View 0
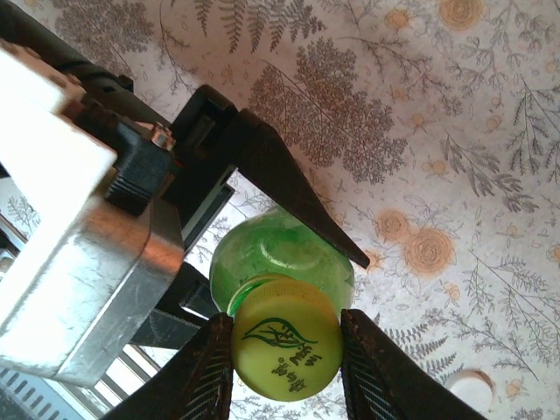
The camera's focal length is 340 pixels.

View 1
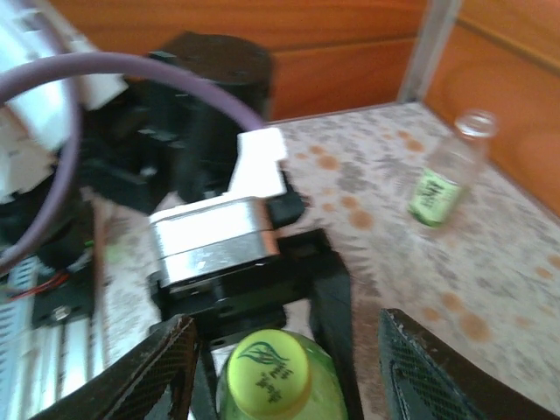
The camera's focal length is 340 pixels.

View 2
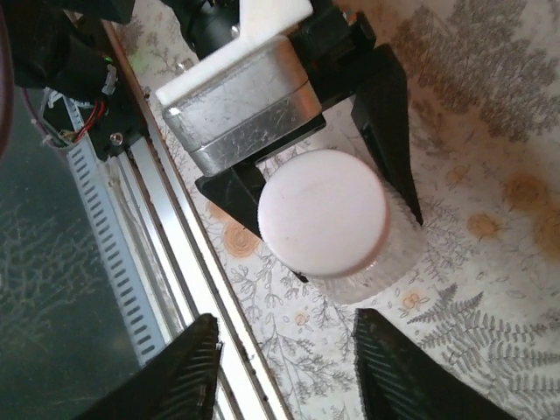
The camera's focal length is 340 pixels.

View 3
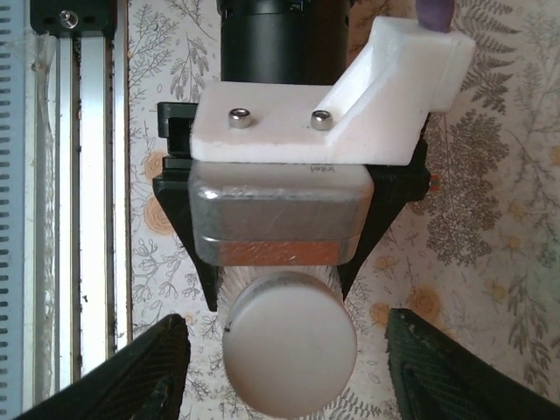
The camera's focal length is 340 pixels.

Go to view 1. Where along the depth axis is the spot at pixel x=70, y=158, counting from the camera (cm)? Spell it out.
Twenty-one centimetres

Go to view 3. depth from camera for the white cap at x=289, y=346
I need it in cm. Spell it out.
Nine centimetres

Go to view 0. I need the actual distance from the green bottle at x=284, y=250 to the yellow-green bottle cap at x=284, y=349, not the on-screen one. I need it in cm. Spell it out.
Five centimetres

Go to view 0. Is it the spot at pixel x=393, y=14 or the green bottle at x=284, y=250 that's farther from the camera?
The spot at pixel x=393, y=14

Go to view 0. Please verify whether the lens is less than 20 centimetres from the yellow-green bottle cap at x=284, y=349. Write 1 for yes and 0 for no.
1

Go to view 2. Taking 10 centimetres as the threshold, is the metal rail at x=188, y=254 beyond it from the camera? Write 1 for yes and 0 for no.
1

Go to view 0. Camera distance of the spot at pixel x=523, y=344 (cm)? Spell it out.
Thirty-one centimetres

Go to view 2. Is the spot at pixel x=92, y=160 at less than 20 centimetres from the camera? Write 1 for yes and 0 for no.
0

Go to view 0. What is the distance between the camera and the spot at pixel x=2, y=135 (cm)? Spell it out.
Six centimetres

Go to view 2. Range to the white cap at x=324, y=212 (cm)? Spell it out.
Ten centimetres

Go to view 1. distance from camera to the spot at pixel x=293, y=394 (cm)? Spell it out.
Eleven centimetres

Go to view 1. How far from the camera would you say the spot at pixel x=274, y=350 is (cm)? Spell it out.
Twelve centimetres

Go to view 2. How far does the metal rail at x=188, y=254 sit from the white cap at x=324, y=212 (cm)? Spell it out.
Twenty-seven centimetres

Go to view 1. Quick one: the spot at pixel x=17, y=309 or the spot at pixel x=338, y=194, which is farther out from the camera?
The spot at pixel x=338, y=194

